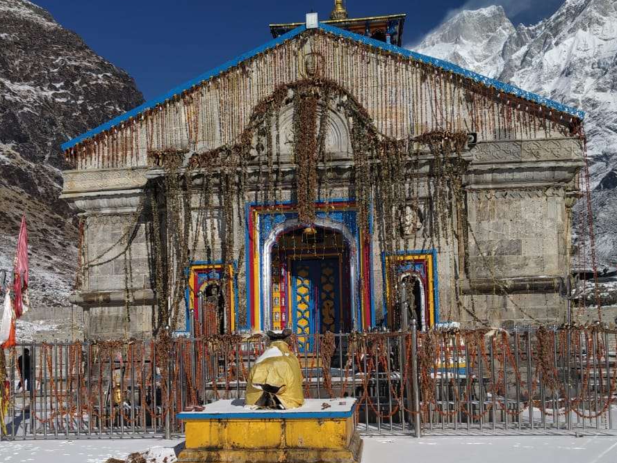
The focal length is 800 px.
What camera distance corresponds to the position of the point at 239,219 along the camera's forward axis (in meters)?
19.3

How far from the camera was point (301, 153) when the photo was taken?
63.0 feet

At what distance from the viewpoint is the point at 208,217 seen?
19.4 metres

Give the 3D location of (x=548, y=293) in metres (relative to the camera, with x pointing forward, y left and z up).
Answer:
(18.58, -5.52, -1.43)

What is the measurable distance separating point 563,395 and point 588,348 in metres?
1.93

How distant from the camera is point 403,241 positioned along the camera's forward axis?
18.8 meters

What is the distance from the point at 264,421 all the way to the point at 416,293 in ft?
30.6

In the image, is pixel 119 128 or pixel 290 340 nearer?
pixel 290 340

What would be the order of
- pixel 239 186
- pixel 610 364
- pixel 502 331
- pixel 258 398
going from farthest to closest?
1. pixel 239 186
2. pixel 610 364
3. pixel 502 331
4. pixel 258 398

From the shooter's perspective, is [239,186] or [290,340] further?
[239,186]

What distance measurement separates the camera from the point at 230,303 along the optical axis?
19.1 m

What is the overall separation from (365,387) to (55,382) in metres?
5.39

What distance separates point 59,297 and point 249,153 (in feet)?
157

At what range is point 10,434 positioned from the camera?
533 inches

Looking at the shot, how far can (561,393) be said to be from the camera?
597 inches

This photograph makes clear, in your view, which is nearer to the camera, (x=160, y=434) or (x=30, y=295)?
(x=160, y=434)

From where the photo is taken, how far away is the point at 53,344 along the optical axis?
13.0 metres

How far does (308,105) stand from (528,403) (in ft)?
30.4

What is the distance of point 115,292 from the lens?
65.2ft

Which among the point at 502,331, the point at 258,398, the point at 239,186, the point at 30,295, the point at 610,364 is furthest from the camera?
the point at 30,295

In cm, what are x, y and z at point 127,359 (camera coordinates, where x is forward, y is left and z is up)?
(1502, 342, -242)

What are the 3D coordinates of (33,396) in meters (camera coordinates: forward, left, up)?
(13.07, 4.53, -2.72)

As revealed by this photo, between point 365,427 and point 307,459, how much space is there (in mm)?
3448
